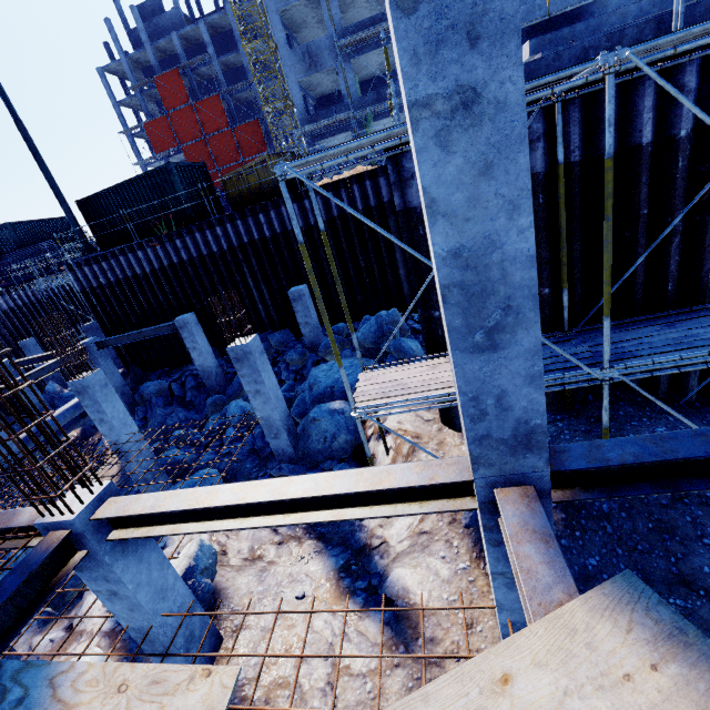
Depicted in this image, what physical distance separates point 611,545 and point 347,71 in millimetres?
30221

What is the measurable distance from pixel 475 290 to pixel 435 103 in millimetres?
1089

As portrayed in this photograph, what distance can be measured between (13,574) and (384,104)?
94.9 feet

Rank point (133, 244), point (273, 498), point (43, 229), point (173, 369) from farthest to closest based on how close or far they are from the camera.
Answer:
point (43, 229) > point (173, 369) > point (133, 244) > point (273, 498)

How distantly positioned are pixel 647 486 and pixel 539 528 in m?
1.27

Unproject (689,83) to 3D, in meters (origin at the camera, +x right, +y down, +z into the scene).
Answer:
(4.79, -3.88, 5.08)

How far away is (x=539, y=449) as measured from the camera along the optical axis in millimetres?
2822

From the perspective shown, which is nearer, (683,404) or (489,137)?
(489,137)

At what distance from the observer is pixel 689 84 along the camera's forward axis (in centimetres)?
509

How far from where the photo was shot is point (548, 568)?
2369 mm

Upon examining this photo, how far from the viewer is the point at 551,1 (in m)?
7.27

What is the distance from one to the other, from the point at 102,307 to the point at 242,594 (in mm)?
16141

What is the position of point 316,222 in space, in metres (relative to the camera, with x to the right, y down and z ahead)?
(-1.54, -5.35, 14.32)

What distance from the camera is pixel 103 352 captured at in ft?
52.1

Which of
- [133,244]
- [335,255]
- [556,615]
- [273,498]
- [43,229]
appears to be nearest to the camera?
[556,615]

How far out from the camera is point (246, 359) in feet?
28.5

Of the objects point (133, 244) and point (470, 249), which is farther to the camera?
point (133, 244)

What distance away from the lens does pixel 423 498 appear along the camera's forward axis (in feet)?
11.7

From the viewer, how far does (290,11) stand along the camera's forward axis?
25.4 meters

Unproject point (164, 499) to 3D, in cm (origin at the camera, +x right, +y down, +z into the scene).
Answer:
(-222, 169, 414)

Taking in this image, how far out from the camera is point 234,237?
14.9m

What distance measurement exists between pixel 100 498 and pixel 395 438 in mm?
5777

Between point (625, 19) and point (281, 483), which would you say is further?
point (625, 19)
